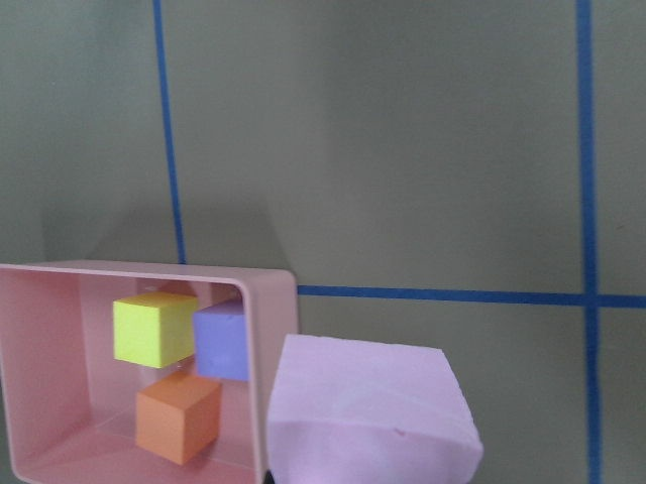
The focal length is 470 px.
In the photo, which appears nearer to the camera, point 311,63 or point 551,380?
point 551,380

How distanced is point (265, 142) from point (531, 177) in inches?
9.58

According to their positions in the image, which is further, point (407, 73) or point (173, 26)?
point (173, 26)

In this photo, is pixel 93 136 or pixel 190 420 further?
pixel 93 136

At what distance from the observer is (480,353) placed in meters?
0.397

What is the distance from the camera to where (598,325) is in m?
0.360

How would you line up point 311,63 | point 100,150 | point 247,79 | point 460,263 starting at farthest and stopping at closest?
1. point 100,150
2. point 247,79
3. point 311,63
4. point 460,263

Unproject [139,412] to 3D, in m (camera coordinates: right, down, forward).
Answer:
(-0.187, 0.176, 0.474)

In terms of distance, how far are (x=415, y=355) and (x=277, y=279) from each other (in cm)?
28.4

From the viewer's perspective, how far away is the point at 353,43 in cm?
41.4

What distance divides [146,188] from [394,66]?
301 millimetres

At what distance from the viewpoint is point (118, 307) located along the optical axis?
1.555ft

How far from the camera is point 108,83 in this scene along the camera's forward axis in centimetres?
53.1

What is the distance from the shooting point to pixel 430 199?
0.401 m

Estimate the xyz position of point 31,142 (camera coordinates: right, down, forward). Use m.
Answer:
(-0.371, -0.125, 0.591)

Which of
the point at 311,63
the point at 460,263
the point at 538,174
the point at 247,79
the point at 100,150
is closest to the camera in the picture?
the point at 538,174

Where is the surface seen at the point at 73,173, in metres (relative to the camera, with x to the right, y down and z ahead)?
(-0.305, -0.081, 0.568)

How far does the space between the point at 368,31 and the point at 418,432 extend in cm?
37.6

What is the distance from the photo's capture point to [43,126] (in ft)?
1.903

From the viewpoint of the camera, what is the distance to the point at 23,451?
0.523 meters

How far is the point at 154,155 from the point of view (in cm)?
51.5

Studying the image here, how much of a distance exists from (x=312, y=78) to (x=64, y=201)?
1.182 feet

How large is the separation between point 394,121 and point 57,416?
0.519 metres
